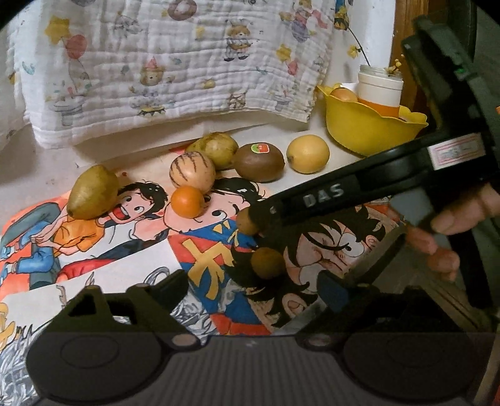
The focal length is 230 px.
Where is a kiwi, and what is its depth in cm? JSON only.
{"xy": [259, 162], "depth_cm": 26.8}
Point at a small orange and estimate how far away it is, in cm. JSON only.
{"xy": [186, 199], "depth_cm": 22.8}
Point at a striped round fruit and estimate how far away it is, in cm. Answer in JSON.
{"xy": [191, 168], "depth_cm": 24.1}
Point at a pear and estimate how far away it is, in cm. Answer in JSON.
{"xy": [94, 192], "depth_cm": 20.9}
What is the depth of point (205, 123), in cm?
30.9
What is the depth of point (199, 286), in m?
0.177
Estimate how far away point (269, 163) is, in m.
0.270
